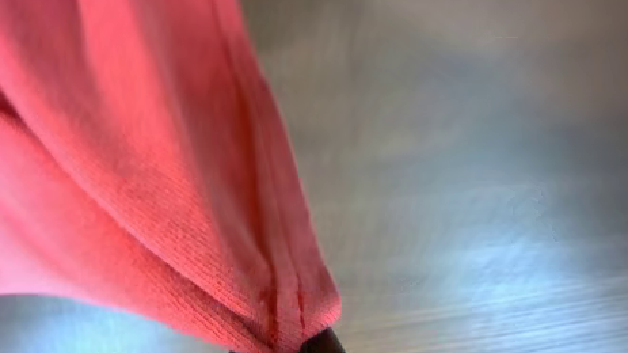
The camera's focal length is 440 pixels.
How far off is the spot at pixel (296, 44) from whoever took this picture?
[A] 25.0 in
[B] 9.8 in
[C] 15.6 in
Answer: [B]
Can you tell me whether the spot at pixel (411, 306) or the spot at pixel (338, 110) is closer to the camera?
[A] the spot at pixel (338, 110)
[B] the spot at pixel (411, 306)
Answer: [A]
i need the depth for the spot at pixel (469, 3)
[A] 9.9 in
[B] 13.9 in
Answer: [A]
